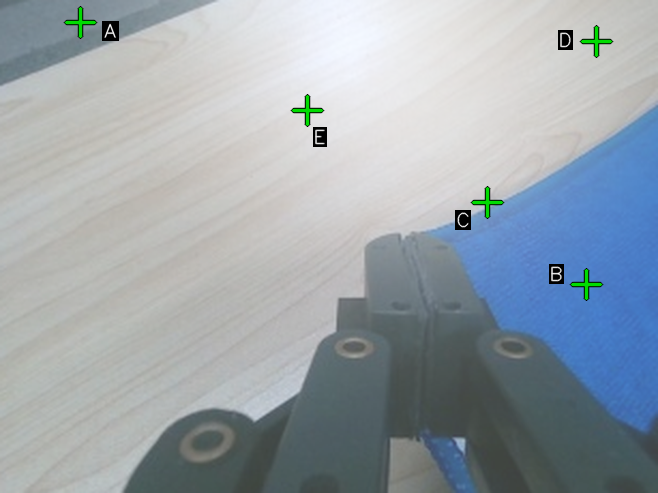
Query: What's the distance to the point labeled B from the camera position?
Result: 174 mm
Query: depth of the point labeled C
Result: 195 mm
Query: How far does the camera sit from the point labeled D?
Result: 246 mm
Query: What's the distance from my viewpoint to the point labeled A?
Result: 1166 mm
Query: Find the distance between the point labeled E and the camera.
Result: 223 mm
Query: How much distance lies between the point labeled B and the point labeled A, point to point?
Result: 1343 mm
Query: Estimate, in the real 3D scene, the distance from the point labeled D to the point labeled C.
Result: 134 mm
